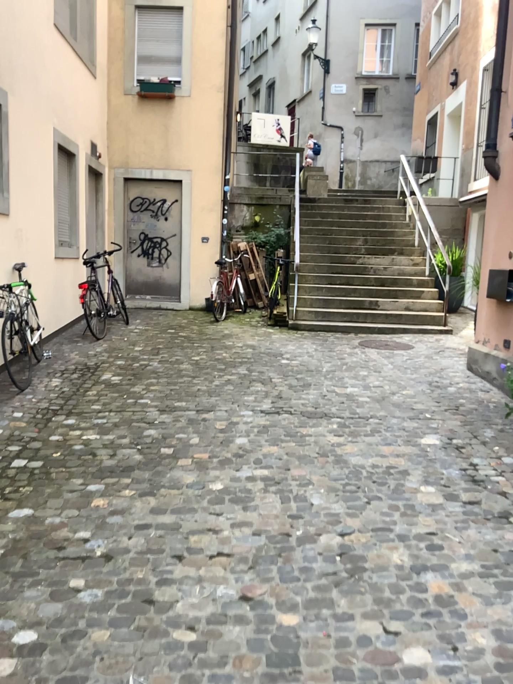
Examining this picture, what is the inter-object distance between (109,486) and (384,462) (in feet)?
5.73

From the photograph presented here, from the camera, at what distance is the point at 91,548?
270cm

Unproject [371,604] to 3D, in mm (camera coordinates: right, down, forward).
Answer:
(478, 1110, 2326)

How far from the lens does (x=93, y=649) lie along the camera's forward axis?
2.07m

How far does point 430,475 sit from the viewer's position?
11.5 ft

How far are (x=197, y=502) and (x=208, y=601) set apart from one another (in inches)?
32.8

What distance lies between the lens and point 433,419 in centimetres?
450

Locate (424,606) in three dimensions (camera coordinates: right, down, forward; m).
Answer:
(0.69, 1.11, 2.31)

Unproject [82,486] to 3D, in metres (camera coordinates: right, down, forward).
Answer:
(-1.01, 0.89, 3.31)

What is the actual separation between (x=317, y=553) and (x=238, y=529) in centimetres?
44

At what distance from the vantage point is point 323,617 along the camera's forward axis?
225 cm

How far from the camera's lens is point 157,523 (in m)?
2.92

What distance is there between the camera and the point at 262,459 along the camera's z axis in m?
3.72

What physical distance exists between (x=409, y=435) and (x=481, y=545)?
1.44 metres

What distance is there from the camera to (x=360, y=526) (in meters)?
2.91

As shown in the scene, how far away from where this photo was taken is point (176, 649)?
2.08 m
